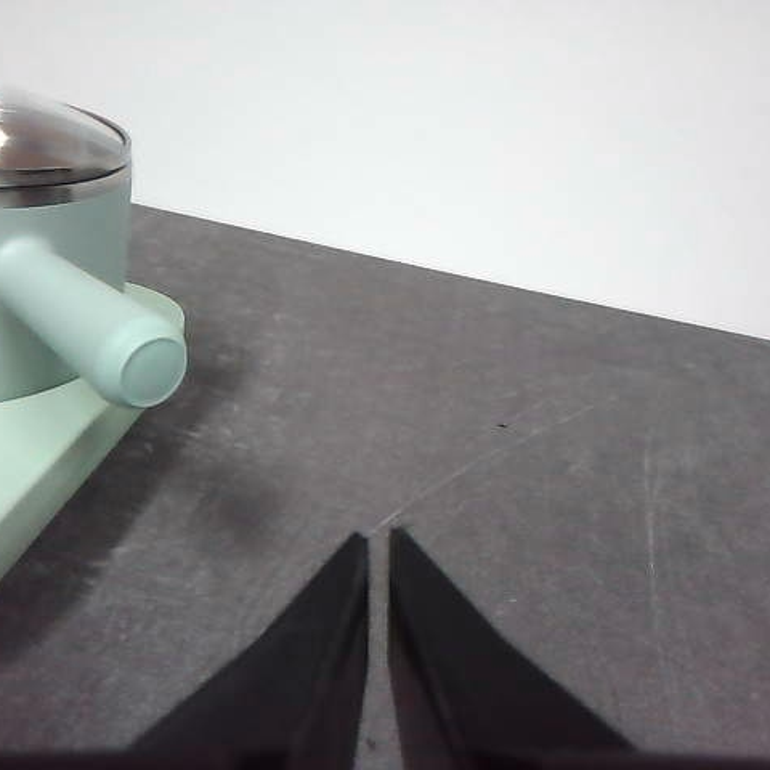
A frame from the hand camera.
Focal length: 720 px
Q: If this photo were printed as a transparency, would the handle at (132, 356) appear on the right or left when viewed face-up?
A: left
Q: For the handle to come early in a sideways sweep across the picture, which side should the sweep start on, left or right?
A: left
